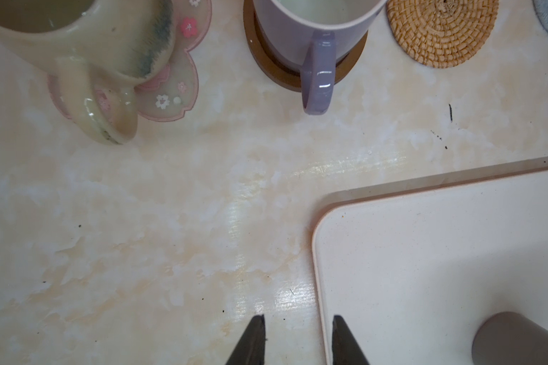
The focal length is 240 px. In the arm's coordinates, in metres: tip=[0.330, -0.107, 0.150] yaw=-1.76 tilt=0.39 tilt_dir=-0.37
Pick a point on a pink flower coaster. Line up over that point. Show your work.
Pink flower coaster: at (168, 94)
Going straight down, the gripper lands at: (283, 233)
Error right in the picture ≈ -0.102 m
Error up in the picture ≈ 0.119 m
Picture right, in the arm's axes = (cos(yaw), sin(yaw)) = (cos(-1.76), sin(-1.76)) = (-0.188, -0.982)
Picture up, in the arm's axes = (-sin(yaw), cos(yaw)) = (0.982, -0.188)
Move = error right * picture right + error up * picture up = -0.102 * (-0.188, -0.982) + 0.119 * (0.982, -0.188) = (0.136, 0.078) m
Target = tip + move = (0.330, -0.107) + (0.136, 0.078) = (0.466, -0.029) m
Distance to move = sqrt(0.136^2 + 0.078^2) = 0.157 m
Lined up already (within 0.02 m)? 0.157 >= 0.02, so no
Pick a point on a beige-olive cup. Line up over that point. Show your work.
Beige-olive cup: at (91, 30)
Going straight down, the gripper lands at: (283, 233)
Error right in the picture ≈ -0.102 m
Error up in the picture ≈ 0.125 m
Picture right, in the arm's axes = (cos(yaw), sin(yaw)) = (cos(-1.76), sin(-1.76)) = (-0.188, -0.982)
Picture up, in the arm's axes = (-sin(yaw), cos(yaw)) = (0.982, -0.188)
Move = error right * picture right + error up * picture up = -0.102 * (-0.188, -0.982) + 0.125 * (0.982, -0.188) = (0.142, 0.077) m
Target = tip + move = (0.330, -0.107) + (0.142, 0.077) = (0.472, -0.030) m
Distance to move = sqrt(0.142^2 + 0.077^2) = 0.162 m
Lined up already (within 0.02 m)? 0.162 >= 0.02, so no
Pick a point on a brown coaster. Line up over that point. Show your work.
Brown coaster: at (440, 12)
Going straight down, the gripper lands at: (283, 233)
Error right in the picture ≈ 0.145 m
Error up in the picture ≈ 0.193 m
Picture right, in the arm's axes = (cos(yaw), sin(yaw)) = (cos(-1.76), sin(-1.76)) = (-0.188, -0.982)
Picture up, in the arm's axes = (-sin(yaw), cos(yaw)) = (0.982, -0.188)
Move = error right * picture right + error up * picture up = 0.145 * (-0.188, -0.982) + 0.193 * (0.982, -0.188) = (0.162, -0.179) m
Target = tip + move = (0.330, -0.107) + (0.162, -0.179) = (0.492, -0.286) m
Distance to move = sqrt(0.162^2 + (-0.179)^2) = 0.241 m
Lined up already (within 0.02 m)? 0.241 >= 0.02, so no
